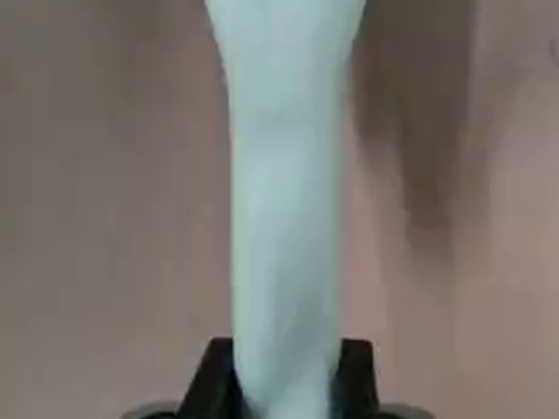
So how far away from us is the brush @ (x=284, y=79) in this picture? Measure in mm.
About 134 mm

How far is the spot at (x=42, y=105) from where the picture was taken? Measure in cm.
About 20.4 cm

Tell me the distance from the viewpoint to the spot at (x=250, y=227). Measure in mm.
About 144 mm

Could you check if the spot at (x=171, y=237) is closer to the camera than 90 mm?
No

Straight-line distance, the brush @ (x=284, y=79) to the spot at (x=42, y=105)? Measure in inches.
About 4.0 in

